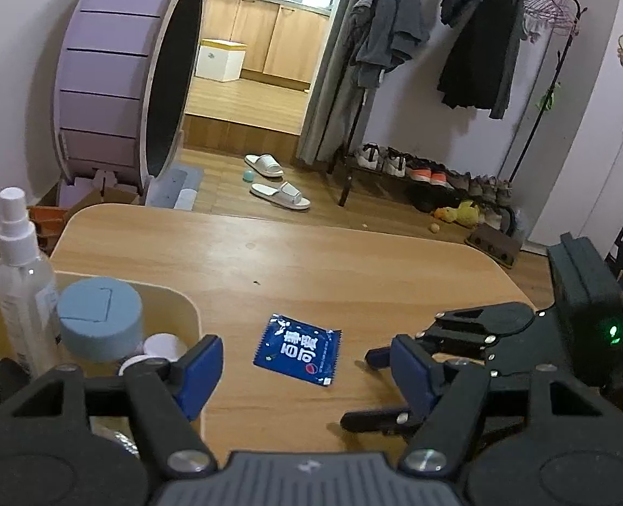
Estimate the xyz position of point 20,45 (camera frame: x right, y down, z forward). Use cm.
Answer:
(-75.9, -53.9, 74.7)

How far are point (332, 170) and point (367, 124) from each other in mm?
315

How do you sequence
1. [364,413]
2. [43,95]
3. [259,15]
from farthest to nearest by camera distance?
[259,15], [43,95], [364,413]

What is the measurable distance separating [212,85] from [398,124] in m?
1.49

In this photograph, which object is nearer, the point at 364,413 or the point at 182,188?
the point at 364,413

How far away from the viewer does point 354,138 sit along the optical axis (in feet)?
6.70

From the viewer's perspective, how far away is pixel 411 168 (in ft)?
6.53

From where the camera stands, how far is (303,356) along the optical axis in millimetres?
315

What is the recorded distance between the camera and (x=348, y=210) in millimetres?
1860

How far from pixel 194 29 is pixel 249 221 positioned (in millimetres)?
1321

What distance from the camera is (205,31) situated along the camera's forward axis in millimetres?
3071

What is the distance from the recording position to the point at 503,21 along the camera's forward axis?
4.838ft

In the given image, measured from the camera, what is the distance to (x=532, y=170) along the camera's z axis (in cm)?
201.5

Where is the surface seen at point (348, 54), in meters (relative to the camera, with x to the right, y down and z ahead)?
(0.183, -0.959, 1.783)

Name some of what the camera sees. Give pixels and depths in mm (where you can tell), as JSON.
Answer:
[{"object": "cream container", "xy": [195, 311]}, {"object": "large purple wheel", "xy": [133, 72], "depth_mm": 871}, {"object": "clothes rack", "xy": [475, 18], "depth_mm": 1582}, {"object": "blue sachet", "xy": [298, 355], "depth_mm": 314}]

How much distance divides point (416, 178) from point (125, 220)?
1.77 meters

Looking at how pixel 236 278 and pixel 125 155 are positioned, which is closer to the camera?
pixel 236 278

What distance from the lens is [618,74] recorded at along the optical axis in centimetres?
150.9
